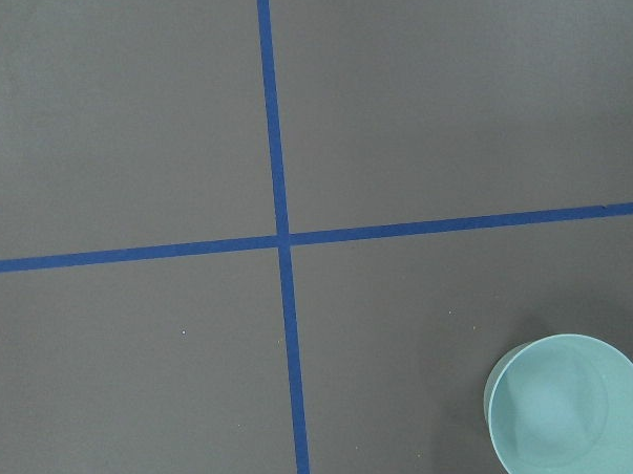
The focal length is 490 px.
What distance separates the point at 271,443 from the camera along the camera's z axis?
392 mm

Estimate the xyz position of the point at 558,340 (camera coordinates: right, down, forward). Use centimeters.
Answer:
(19.0, 8.1, 38.1)

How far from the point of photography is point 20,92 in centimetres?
41.0

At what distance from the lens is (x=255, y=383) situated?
39.5 centimetres

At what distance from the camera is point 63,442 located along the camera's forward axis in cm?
39.3

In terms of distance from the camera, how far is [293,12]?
41.5cm

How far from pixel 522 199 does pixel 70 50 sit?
0.40 metres

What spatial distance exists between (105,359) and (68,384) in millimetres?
35

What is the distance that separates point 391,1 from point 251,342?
311mm

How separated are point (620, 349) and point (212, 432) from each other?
341mm

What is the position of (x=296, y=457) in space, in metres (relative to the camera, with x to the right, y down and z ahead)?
(-0.016, 0.177, 0.392)

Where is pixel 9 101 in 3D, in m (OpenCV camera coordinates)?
(-0.257, -0.114, 0.409)

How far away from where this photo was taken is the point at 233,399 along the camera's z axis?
0.40 meters

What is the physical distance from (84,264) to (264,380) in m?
0.17

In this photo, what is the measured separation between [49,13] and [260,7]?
0.18 m

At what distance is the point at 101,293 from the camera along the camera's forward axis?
400mm

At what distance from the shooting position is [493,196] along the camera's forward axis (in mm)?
405

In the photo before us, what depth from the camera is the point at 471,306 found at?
15.73 inches
